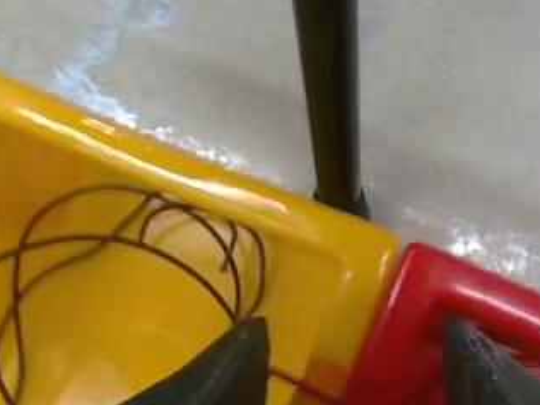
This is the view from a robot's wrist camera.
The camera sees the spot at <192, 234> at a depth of 23.1 centimetres.
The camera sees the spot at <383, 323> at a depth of 14.4 centimetres.
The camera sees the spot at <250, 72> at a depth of 23.6 centimetres.
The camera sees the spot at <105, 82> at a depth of 24.6 centimetres.
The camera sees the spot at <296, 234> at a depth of 15.1 centimetres.
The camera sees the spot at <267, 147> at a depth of 23.2 centimetres.
